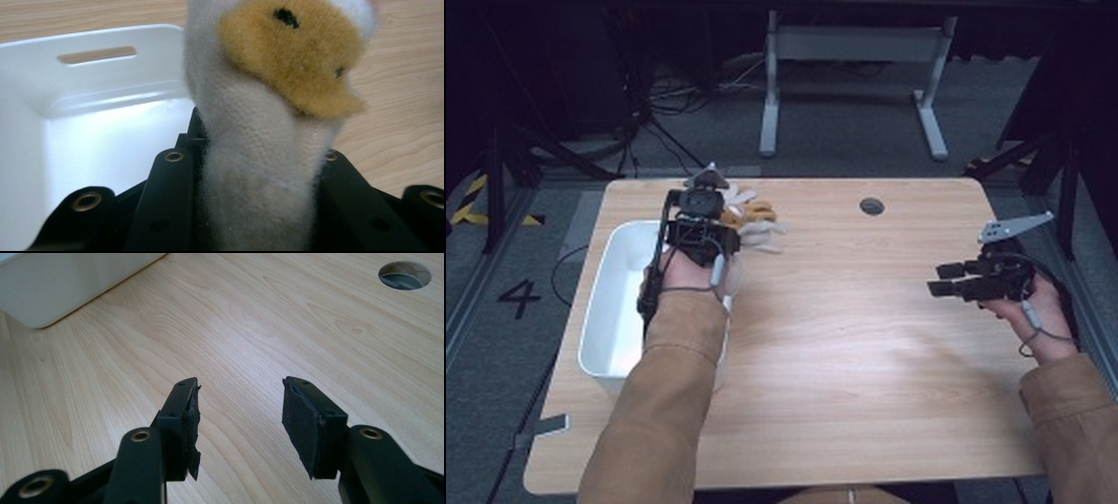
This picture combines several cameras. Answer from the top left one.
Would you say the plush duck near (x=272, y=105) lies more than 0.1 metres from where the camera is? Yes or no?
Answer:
No.
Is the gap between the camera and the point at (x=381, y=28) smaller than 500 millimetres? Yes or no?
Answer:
Yes.
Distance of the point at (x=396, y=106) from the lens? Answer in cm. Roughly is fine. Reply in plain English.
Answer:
The point at (x=396, y=106) has a depth from the camera of 31 centimetres.
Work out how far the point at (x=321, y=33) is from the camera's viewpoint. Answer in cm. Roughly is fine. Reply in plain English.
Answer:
The point at (x=321, y=33) appears at a camera distance of 6 centimetres.
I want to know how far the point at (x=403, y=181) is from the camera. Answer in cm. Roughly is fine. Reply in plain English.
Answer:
From the lens, the point at (x=403, y=181) is about 28 centimetres away.
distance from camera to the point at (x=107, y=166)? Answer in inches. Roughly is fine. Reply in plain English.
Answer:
Measured from the camera, the point at (x=107, y=166) is 10 inches away.
